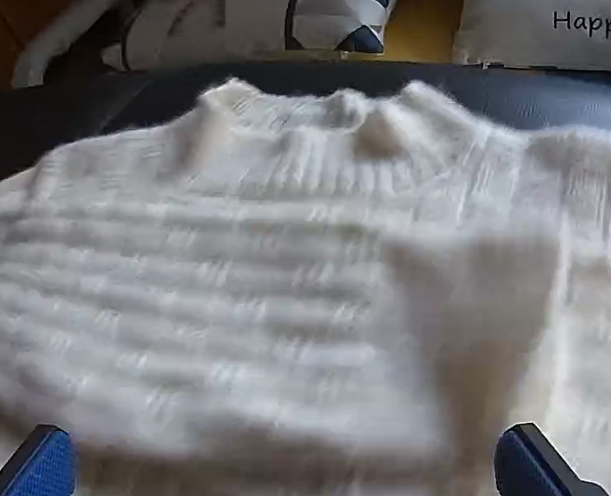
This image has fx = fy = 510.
Input: Is the camera more than 10 cm away from the spot at pixel <368, 243>? (Y/N)
Output: Y
Input: Is the camera more than 9 cm away from the spot at pixel <394, 368>? (Y/N)
Output: Y
Input: Is the camera more than 37 cm away from the spot at pixel <242, 334>? (Y/N)
Output: N
Input: Is the camera more than 7 cm away from the spot at pixel <411, 461>? (Y/N)
Output: Y
Input: Is the camera more than 42 cm away from the spot at pixel <580, 206>? (Y/N)
Output: N
Input: Is the camera more than 60 cm away from the spot at pixel <558, 113>? (Y/N)
Output: N
Input: How far back from the lens is the spot at pixel <334, 48>? (in cm) Use a full sentence.
Output: From where the picture was taken, the spot at pixel <334, 48> is about 63.5 cm away.
Input: Could you work out the distance between the spot at pixel <368, 243> and the spot at pixel <580, 206>? (in cm) Use a full sentence.
Output: The distance from the spot at pixel <368, 243> to the spot at pixel <580, 206> is 9.8 cm.
